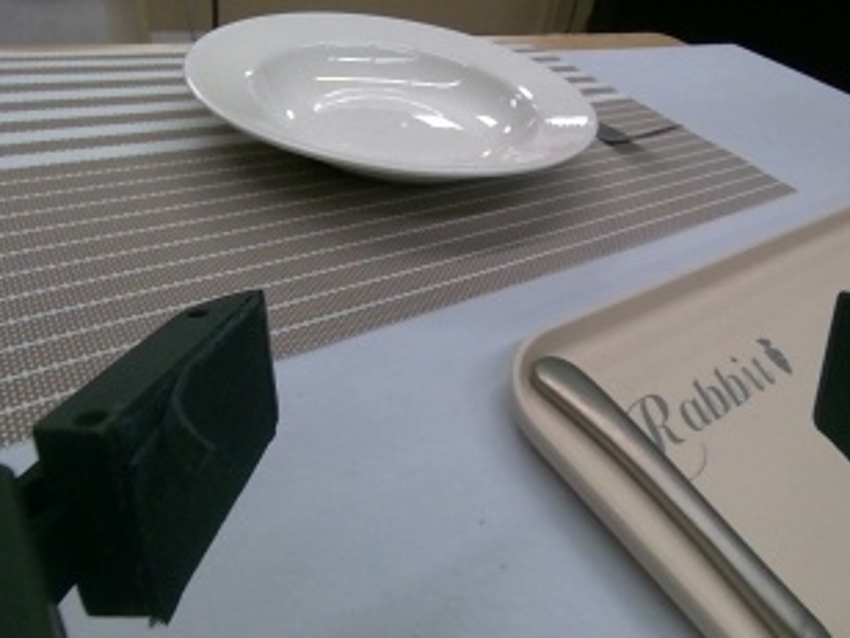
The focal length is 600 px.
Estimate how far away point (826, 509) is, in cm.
18.9
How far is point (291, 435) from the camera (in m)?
0.177
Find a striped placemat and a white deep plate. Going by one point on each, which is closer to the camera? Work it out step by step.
Striped placemat: pixel (97, 211), depth ≈ 24.0 cm
White deep plate: pixel (396, 98), depth ≈ 36.4 cm
Depths: 24.0 < 36.4
Closer: striped placemat
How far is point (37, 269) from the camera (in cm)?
20.9
